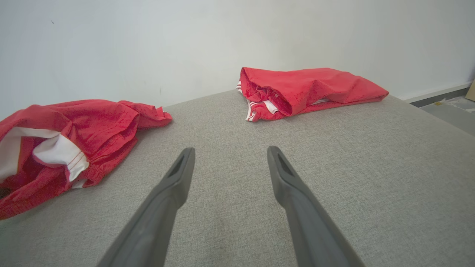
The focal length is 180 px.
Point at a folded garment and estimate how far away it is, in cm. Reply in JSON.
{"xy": [308, 89], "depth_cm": 24.7}
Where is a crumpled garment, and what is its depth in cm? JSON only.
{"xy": [74, 126], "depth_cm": 23.5}
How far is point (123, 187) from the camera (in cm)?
21.7
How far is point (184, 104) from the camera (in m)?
0.408
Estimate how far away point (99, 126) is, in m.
0.250
